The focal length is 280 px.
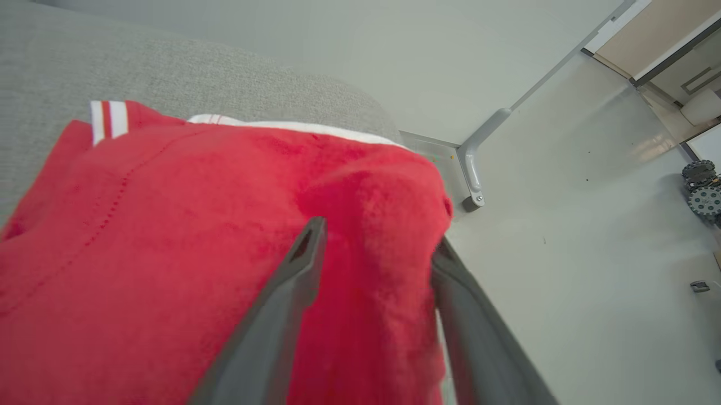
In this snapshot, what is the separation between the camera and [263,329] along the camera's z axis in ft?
0.22

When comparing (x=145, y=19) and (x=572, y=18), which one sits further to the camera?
(x=572, y=18)

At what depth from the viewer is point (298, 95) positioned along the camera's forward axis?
27.2cm

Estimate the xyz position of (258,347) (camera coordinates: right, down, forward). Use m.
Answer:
(-0.023, 0.033, 0.063)

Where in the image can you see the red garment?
[169,225]

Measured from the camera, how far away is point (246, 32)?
0.50m

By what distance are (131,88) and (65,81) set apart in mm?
37

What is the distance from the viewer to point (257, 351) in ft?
0.20

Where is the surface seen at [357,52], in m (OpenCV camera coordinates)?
(-0.007, -0.310, 0.567)

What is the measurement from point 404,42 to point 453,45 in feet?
0.36

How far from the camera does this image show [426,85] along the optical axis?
67.2 cm

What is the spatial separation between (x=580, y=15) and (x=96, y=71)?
0.80 meters

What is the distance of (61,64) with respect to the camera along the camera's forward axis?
17.5 centimetres

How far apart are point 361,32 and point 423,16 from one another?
4.72 inches

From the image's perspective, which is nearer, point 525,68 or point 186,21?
point 186,21

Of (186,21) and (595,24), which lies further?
(595,24)

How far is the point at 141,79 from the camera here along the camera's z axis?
7.79 inches

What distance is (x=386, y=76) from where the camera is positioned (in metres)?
0.63
